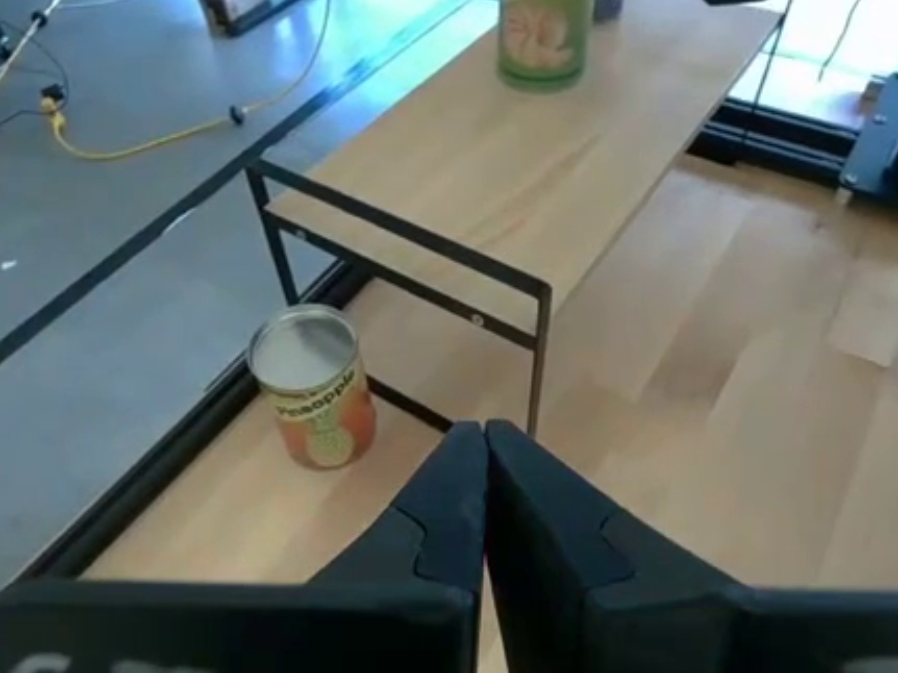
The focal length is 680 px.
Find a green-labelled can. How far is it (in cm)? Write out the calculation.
Pixel: (544, 3)
Endpoints: (501, 18), (590, 21)
Apparent span = sqrt((590 - 501)^2 + (21 - 18)^2) = 89 px
Actual span: about 6.3 cm
Depth = focal length * actual span / apparent span = 680 * 6.3 / 89 = 48.1 cm
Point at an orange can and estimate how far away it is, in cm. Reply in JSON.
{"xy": [305, 357], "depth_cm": 41.4}
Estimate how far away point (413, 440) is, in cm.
48.0
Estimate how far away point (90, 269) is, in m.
1.862
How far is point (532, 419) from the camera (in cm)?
40.4
